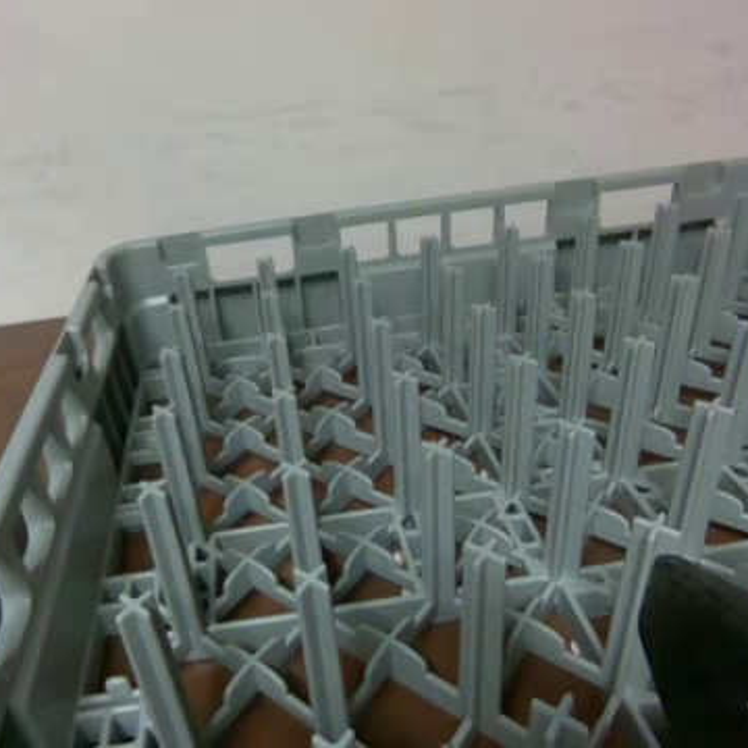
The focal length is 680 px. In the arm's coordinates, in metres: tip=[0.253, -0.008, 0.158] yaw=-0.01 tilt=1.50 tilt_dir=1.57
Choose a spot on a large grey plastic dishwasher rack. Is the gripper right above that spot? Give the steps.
Large grey plastic dishwasher rack: at (593, 377)
Where the gripper would land: below the image
Offset right in the image ≈ 0.153 m
Offset up in the image ≈ 0.279 m
Image right, in the arm's axes = (cos(yaw), sin(yaw)) = (cos(-0.01), sin(-0.01)) = (1.000, -0.010)
Image up, in the arm's axes = (-sin(yaw), cos(yaw)) = (0.010, 1.000)
Move = offset right × image right + offset up × image up = 0.153 × (1.000, -0.010) + 0.279 × (0.010, 1.000) = (0.156, 0.277) m
Target = tip + move = (0.253, -0.008) + (0.156, 0.277) = (0.409, 0.269) m
Distance to move = √(0.156² + 0.277²) = 0.318 m
Lined up (within 0.02 m)? 0.318 ≥ 0.02, so no
